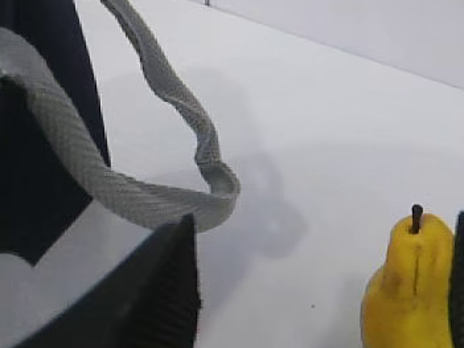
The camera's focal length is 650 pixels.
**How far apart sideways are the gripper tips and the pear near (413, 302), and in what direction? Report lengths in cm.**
right 4.0

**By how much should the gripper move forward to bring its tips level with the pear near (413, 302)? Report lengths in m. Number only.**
0.120

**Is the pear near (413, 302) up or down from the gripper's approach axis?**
down

